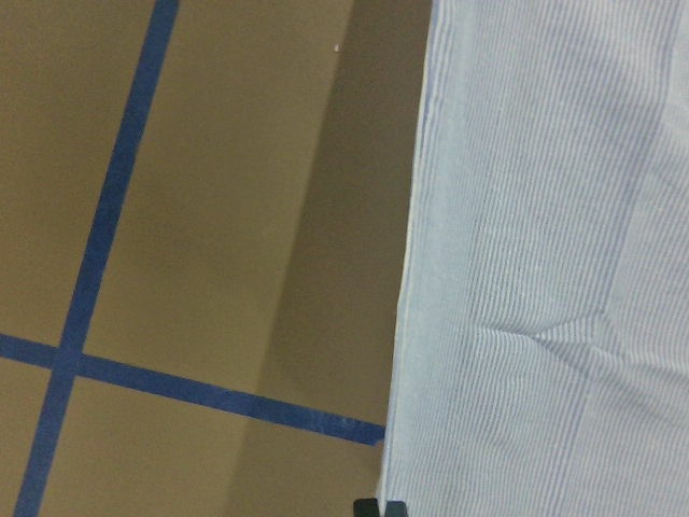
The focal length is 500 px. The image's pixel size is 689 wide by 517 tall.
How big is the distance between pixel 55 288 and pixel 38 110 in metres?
0.07

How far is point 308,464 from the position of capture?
219mm

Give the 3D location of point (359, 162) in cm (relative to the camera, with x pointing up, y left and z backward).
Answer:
(4.3, -0.6, -21.8)

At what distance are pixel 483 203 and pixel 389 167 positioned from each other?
0.04 metres

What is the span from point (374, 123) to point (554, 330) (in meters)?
0.12

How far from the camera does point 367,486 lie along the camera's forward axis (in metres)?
0.22

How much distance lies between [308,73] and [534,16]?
3.91 inches

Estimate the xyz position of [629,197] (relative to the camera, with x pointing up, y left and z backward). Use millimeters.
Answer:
(28, -124, -219)

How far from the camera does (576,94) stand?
0.706 feet

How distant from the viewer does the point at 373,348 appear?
0.22 m

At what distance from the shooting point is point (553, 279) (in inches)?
8.53

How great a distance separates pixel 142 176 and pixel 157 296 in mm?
52

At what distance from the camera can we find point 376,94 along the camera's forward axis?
0.22 meters

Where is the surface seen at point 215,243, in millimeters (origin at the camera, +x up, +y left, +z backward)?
(8, 56, -217)

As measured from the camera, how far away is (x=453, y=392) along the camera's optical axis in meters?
0.21

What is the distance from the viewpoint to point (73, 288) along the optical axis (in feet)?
0.70

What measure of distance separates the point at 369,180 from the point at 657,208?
127 mm

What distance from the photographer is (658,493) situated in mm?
222
